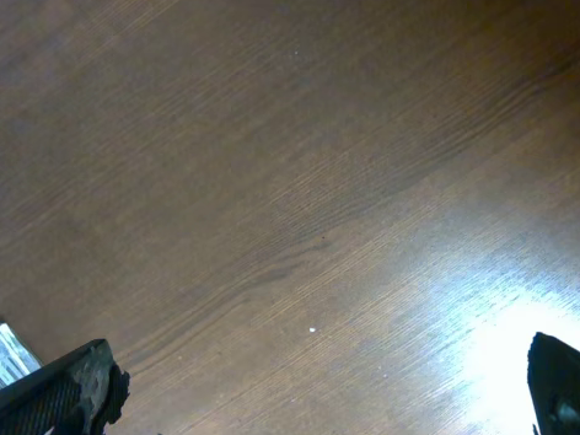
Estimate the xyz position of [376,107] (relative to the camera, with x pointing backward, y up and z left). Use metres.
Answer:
(-0.381, 0.106, -0.084)

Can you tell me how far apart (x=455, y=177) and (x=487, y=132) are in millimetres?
54

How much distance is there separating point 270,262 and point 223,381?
0.125m

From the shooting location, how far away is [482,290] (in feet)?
1.257

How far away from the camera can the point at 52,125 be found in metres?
0.387

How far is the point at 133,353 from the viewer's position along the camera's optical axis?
0.390m

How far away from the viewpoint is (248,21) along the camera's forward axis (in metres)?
0.382

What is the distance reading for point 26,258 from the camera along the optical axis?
15.36 inches

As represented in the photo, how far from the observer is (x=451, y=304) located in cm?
38.4

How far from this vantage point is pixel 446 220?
1.254 ft

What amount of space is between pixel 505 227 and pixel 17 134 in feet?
1.573

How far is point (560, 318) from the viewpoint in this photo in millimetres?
382

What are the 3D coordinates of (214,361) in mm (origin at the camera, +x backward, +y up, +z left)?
(-389, -140, 73)

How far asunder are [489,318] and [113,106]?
41.9 cm

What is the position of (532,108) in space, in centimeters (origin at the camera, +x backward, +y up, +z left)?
(-37.8, 10.6, -23.8)

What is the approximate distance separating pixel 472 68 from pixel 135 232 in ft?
1.189

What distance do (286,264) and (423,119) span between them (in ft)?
0.632

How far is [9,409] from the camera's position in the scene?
0.220 feet
